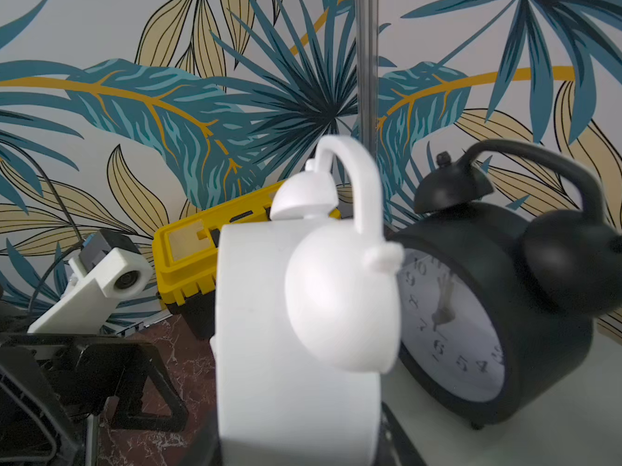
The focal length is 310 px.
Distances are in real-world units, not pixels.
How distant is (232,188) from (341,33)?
0.375m

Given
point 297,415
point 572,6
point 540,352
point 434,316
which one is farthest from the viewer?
point 572,6

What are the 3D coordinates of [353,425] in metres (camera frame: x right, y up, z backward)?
(0.010, -0.045, -0.078)

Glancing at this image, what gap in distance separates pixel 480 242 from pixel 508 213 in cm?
2.2

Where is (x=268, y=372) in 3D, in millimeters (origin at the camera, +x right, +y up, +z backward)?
(-11, -32, -75)

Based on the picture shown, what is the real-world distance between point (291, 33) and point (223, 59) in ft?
0.460

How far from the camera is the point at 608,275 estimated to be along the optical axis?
0.104 meters

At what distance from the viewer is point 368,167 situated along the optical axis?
0.082 meters

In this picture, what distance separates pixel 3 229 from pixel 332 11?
70.5cm

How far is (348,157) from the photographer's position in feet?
0.278

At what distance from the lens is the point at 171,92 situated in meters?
0.546

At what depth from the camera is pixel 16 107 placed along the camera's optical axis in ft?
1.497

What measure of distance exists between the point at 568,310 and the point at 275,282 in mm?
103

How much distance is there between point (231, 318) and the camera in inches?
3.07

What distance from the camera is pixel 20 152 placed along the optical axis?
482mm

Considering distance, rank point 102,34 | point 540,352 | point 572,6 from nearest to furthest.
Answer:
point 540,352 → point 572,6 → point 102,34

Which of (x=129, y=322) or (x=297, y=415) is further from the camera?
(x=129, y=322)

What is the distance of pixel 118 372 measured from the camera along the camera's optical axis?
0.263 metres

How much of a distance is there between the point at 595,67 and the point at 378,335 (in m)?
0.489

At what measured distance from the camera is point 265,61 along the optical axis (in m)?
0.603

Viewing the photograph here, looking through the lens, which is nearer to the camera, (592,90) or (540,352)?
(540,352)

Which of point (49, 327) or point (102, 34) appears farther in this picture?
point (102, 34)

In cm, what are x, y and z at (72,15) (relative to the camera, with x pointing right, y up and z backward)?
(-34.5, 29.1, -44.0)
